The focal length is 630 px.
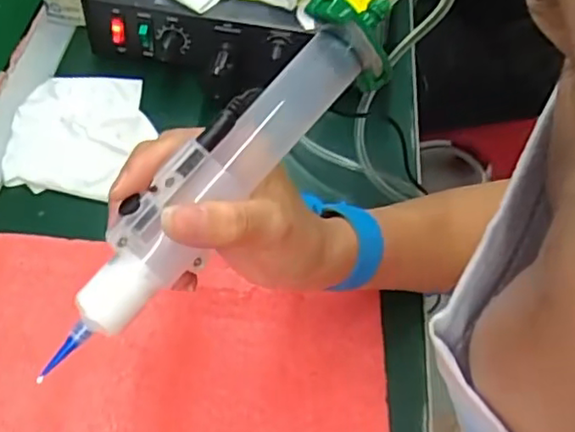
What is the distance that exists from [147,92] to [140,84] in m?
0.010

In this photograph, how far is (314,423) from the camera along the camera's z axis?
356 mm

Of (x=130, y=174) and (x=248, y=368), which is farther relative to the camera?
(x=248, y=368)

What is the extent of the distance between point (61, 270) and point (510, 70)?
2.412 feet

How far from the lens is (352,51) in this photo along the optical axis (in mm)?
268

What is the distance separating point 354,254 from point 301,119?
0.087 m

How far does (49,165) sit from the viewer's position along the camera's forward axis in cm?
43.1

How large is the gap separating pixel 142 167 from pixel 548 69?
0.789 m

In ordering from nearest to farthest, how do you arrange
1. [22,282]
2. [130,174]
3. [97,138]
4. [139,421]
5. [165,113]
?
1. [130,174]
2. [139,421]
3. [22,282]
4. [97,138]
5. [165,113]

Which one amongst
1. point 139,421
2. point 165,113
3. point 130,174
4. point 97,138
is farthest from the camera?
point 165,113

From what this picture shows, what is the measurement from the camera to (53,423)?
0.337 m

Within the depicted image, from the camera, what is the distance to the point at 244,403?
1.168 ft

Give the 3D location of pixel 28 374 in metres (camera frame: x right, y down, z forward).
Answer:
(-0.146, 0.090, 0.350)

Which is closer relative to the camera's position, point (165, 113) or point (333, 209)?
point (333, 209)

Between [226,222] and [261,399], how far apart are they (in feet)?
0.496

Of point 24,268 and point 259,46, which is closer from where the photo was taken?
point 24,268

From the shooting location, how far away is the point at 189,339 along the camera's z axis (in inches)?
14.67

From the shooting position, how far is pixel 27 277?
0.383 meters

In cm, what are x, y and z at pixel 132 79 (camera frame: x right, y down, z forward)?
(-12.4, -11.0, 49.4)

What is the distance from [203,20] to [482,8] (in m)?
0.508

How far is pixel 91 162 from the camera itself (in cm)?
42.9

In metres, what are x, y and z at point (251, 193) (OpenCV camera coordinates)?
(-0.016, -0.009, 0.270)

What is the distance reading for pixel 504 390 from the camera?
8.9cm
